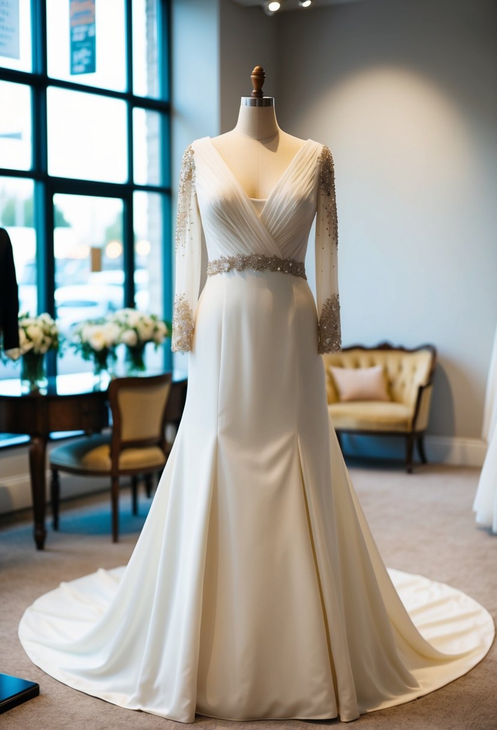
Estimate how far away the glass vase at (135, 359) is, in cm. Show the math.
Opposite edges: (138, 344), (138, 372)
Actual size ≈ 17.3 cm
Size in the image = 372 - 344 = 28 px
Focal length ≈ 840 px
Distance = focal length × actual size / size in the image = 840 × 17.3 / 28 = 519.0 cm
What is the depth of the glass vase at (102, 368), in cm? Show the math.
Opposite edges: (100, 349), (100, 389)
Actual size ≈ 23.9 cm
Size in the image = 389 - 349 = 40 px
Distance = focal length × actual size / size in the image = 840 × 23.9 / 40 = 501.9 cm
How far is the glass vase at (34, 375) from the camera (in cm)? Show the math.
Opposite edges: (32, 351), (32, 394)
Actual size ≈ 25.1 cm
Size in the image = 394 - 351 = 43 px
Distance = focal length × actual size / size in the image = 840 × 25.1 / 43 = 490.3 cm
